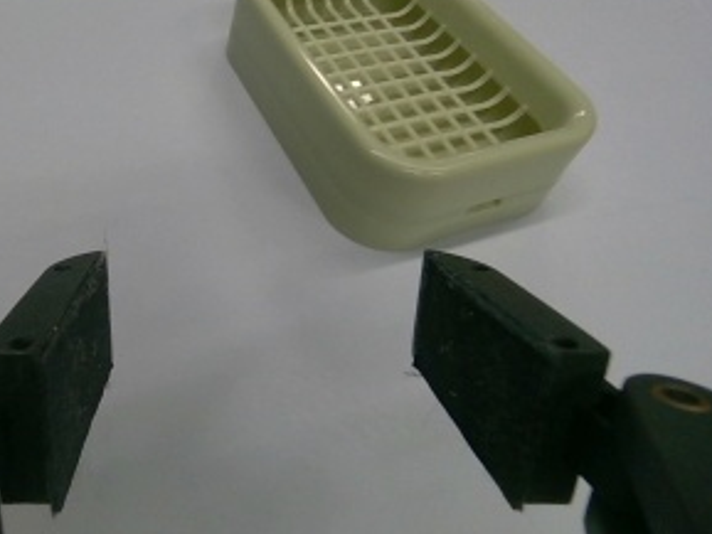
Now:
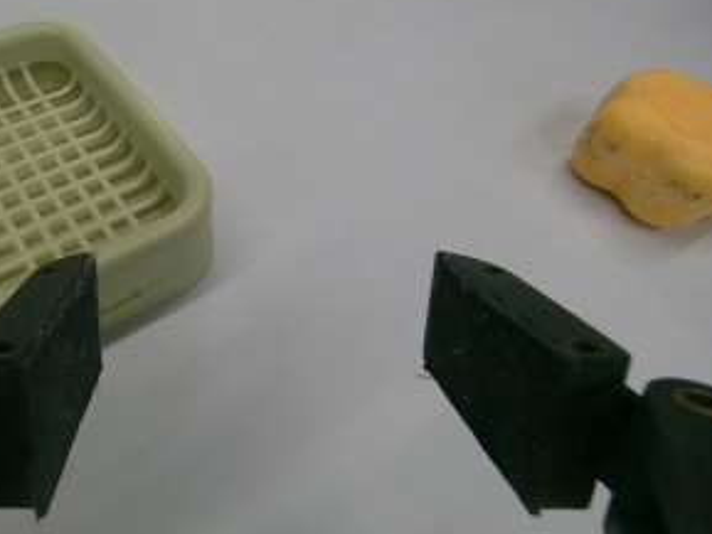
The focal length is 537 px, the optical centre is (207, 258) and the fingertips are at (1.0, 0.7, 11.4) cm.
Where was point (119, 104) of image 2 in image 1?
[477, 28]
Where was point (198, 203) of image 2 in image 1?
[577, 130]
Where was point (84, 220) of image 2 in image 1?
[444, 126]
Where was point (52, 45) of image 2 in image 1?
out of view
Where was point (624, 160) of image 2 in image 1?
out of view
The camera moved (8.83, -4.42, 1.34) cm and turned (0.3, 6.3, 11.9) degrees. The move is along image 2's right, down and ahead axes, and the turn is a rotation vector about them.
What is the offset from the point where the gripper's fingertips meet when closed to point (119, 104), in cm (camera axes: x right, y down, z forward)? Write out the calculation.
In image 1: (477, 28)
Lens distortion: small
With the camera's turn undone = (477, 28) rotated by (-0.3, -6.3, -11.9) degrees = (357, -2)
Parallax in x = 357 - 119 = 238 px
Pixels from centre = 357 - 207 = 150 px
Depth = (focal length * move right - pixels from centre * move ahead) / parallax = (537 * 8.83 - 150 * 1.34) / 238 = (4741.71 - 201) / 238 = 4540.71 / 238 = 19.1 cm
Right of the camera = (x - centre x) * depth / focal length = (119 - 207) * 19.1 / 537 = -3.1 cm
Down from the camera = (y - centre y) * depth / focal length = (104 - 258) * 19.1 / 537 = -5.5 cm
From the fingertips = (right, down, depth) - fingertips = (-3.1, -5.5, 19.1) - (1.0, 0.7, 11.4) = (-4.1, -6.2, 7.7) cm
Is that point where the fingertips would close? no
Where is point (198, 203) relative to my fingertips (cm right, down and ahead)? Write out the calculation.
In image 1: (577, 130)
Lens distortion: small
With the camera's turn undone = (577, 130) rotated by (-0.3, -6.3, -11.9) degrees = (465, 78)
Parallax in x = 465 - 198 = 267 px
Pixels from centre = 465 - 207 = 258 px
Depth = (focal length * move right - pixels from centre * move ahead) / parallax = (537 * 8.83 - 258 * 1.34) / 267 = (4741.71 - 345.72) / 267 = 4395.99 / 267 = 16.5 cm
Right of the camera = (x - centre x) * depth / focal length = (198 - 207) * 16.5 / 537 = -0.3 cm
Down from the camera = (y - centre y) * depth / focal length = (203 - 258) * 16.5 / 537 = -1.7 cm
From the fingertips = (right, down, depth) - fingertips = (-0.3, -1.7, 16.5) - (1.0, 0.7, 11.4) = (-1.3, -2.4, 5.1) cm
Is that point where the fingertips would close? no
